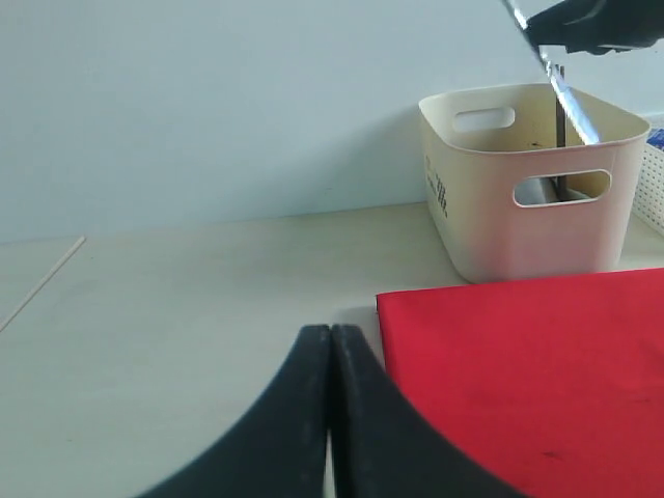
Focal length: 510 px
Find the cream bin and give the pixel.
column 487, row 223

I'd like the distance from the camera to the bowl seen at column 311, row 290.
I can't tell, because I don't see any bowl.

